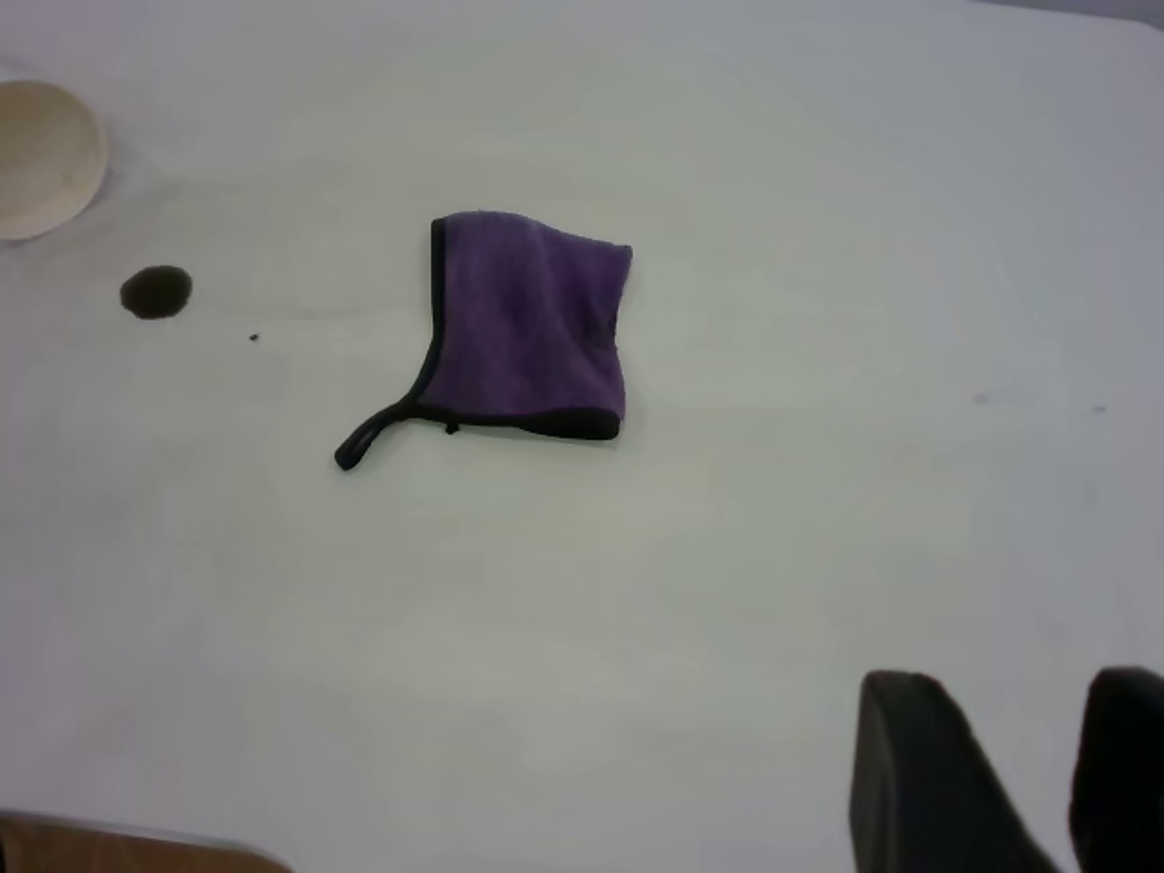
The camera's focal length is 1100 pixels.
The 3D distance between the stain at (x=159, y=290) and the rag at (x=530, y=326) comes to 19.8 centimetres.
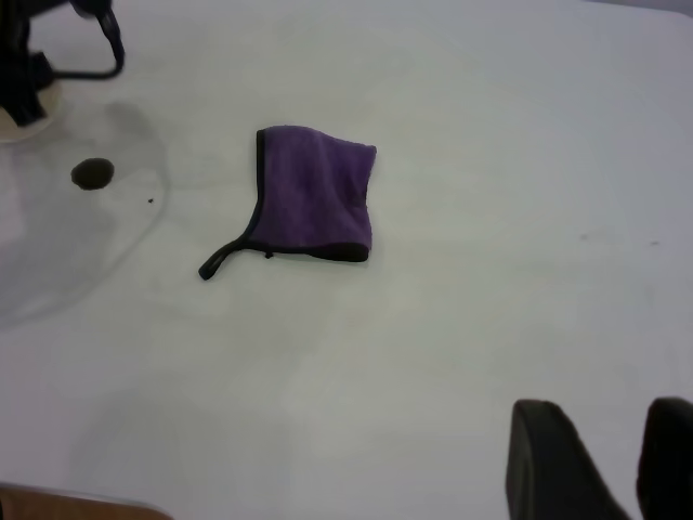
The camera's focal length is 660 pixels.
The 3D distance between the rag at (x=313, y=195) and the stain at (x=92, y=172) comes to 19.8 centimetres.
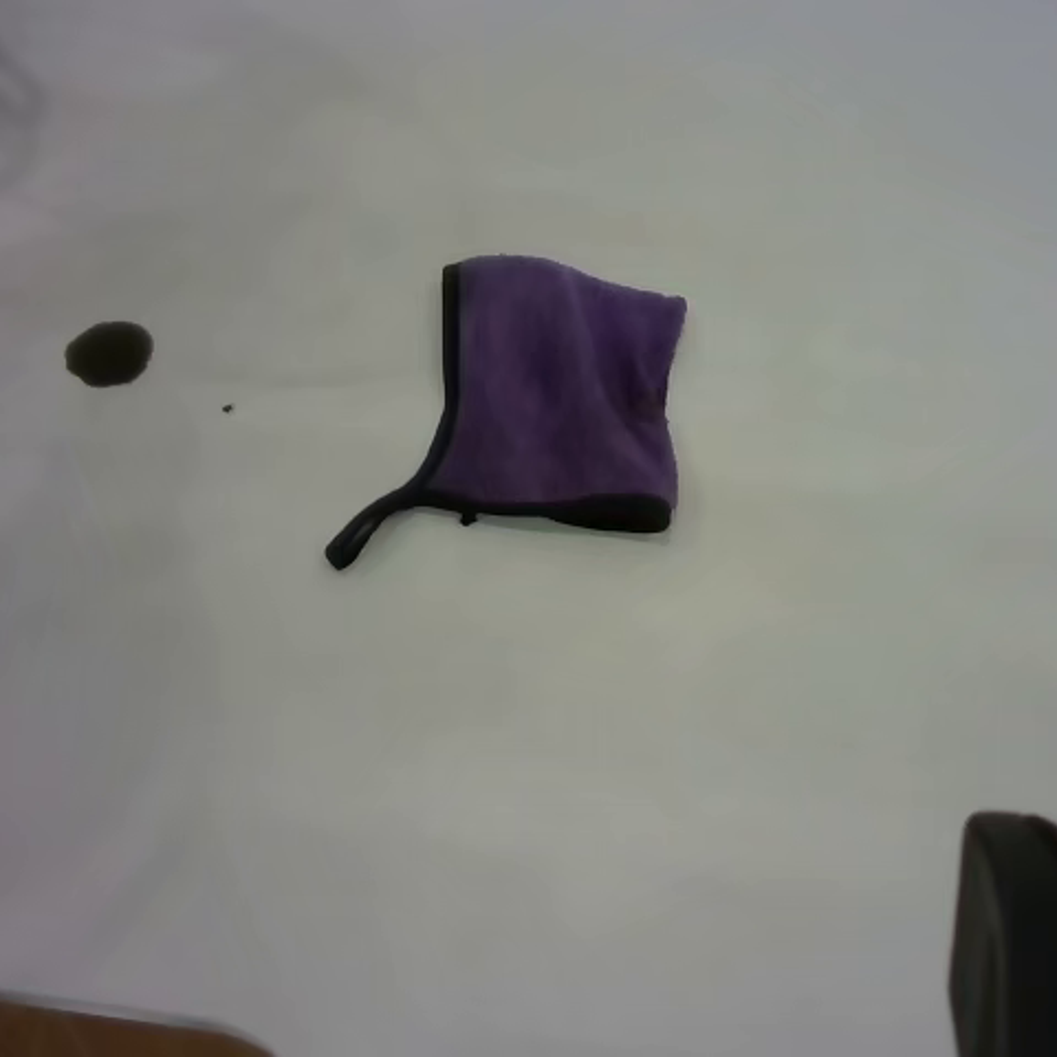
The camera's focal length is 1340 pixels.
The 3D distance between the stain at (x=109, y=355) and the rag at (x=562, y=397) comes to 19.9 centimetres.
